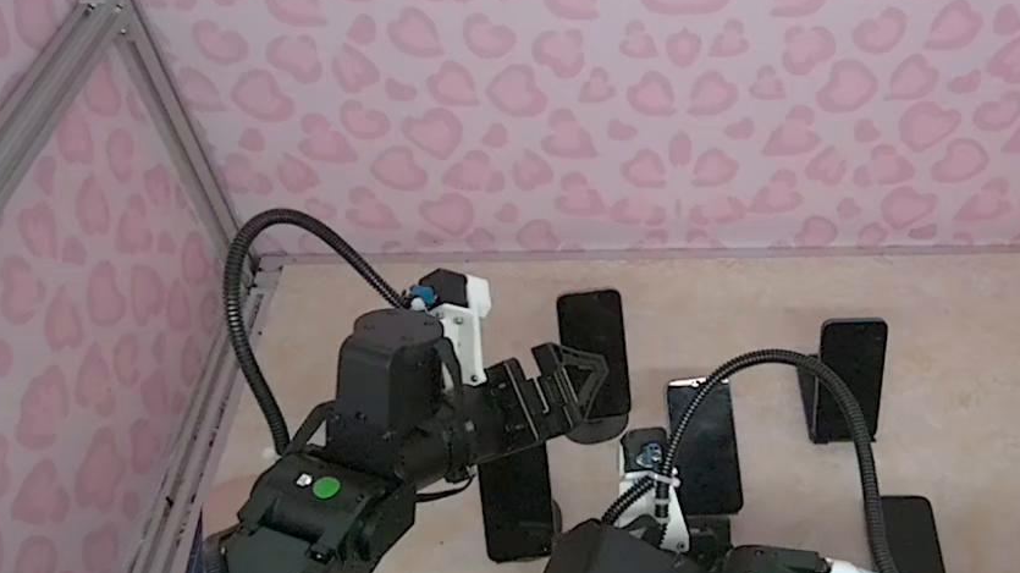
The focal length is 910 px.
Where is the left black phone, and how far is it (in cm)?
(516, 495), 90.9 cm
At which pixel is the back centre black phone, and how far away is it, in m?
(593, 319), 0.987 m
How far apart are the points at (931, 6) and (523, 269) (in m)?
0.590
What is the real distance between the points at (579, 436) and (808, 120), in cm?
47.1
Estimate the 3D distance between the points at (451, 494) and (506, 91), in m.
0.571
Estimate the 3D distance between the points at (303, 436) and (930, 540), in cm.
66.4
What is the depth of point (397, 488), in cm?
56.0
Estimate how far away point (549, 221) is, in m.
1.217
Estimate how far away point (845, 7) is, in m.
1.001
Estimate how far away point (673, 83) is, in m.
1.071
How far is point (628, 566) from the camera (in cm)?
54.6
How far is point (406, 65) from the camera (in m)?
1.041
